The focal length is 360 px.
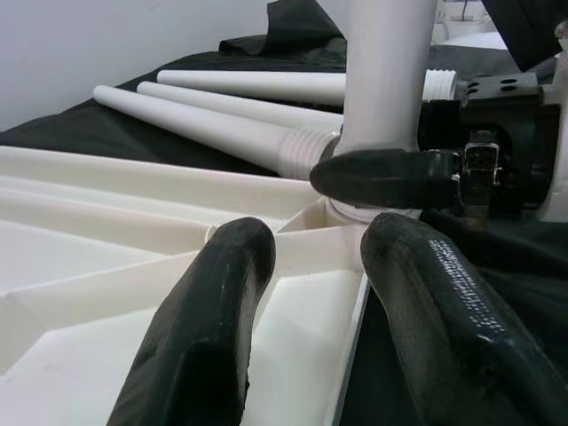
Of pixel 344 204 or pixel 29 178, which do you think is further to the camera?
pixel 29 178

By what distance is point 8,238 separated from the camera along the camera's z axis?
0.244 m

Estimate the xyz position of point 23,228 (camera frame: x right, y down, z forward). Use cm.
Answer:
(-18.7, 1.1, 25.3)

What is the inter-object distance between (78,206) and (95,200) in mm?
31

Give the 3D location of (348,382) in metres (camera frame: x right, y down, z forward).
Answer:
(0.022, 0.060, 0.126)

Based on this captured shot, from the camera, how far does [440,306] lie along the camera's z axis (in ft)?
0.198

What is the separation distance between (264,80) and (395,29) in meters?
0.297

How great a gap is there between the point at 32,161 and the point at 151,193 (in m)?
0.118

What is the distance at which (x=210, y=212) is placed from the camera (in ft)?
0.796

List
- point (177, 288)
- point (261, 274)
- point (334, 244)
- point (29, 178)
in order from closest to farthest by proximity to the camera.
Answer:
point (177, 288) < point (261, 274) < point (334, 244) < point (29, 178)

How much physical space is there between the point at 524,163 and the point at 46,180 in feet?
1.084

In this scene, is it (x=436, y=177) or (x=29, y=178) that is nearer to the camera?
(x=436, y=177)

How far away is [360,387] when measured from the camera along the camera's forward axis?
0.407 feet

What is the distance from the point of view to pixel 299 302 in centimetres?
17.5

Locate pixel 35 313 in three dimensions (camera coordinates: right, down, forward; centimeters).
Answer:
(-11.8, 4.8, 16.7)

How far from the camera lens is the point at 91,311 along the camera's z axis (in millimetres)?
170

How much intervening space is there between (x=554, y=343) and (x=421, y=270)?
10.9 cm

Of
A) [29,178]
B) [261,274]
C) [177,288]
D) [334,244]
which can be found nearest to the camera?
[177,288]

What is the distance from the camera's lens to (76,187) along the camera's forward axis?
0.934 feet

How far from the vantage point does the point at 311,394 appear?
4.89 inches

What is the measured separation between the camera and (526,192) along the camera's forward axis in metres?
0.143

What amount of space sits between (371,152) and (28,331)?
17.9 centimetres
